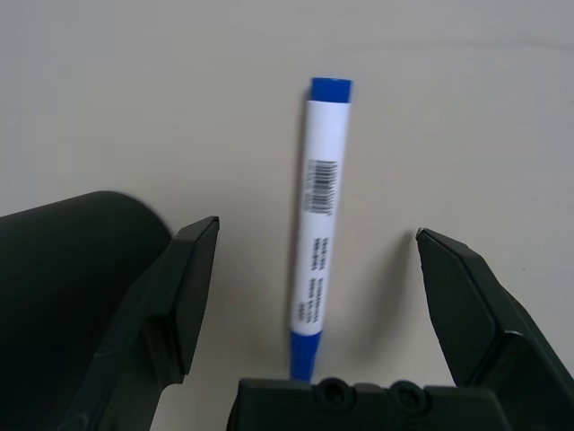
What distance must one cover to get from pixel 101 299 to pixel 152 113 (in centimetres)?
7.7

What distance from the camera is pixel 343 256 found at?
0.147m

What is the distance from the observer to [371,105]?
125 millimetres

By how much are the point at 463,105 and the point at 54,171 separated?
177mm

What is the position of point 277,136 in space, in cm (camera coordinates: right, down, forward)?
(-0.4, -3.2, 13.7)

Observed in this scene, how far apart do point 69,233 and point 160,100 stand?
6.2 centimetres

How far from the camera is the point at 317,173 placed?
0.125 m

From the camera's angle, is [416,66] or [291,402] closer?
[291,402]

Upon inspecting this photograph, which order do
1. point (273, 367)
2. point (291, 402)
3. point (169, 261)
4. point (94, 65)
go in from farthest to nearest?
1. point (273, 367)
2. point (94, 65)
3. point (169, 261)
4. point (291, 402)

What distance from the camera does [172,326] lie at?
8.0 cm

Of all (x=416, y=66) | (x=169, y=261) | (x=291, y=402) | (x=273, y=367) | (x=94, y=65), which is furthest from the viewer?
(x=273, y=367)

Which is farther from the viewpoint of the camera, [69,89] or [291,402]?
[69,89]

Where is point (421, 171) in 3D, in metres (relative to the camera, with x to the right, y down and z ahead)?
(0.049, -0.017, 0.129)

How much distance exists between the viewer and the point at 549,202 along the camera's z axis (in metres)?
0.123

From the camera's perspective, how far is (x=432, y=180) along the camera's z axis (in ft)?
0.424

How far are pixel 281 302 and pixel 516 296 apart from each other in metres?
0.095

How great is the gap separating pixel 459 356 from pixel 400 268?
0.178 ft

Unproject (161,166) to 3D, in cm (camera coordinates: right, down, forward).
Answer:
(-5.4, -2.2, 15.2)

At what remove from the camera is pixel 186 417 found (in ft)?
0.659

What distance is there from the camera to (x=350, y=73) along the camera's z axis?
12.4 centimetres

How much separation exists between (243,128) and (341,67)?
4.3cm

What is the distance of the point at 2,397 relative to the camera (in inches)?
3.15

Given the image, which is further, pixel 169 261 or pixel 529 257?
pixel 529 257
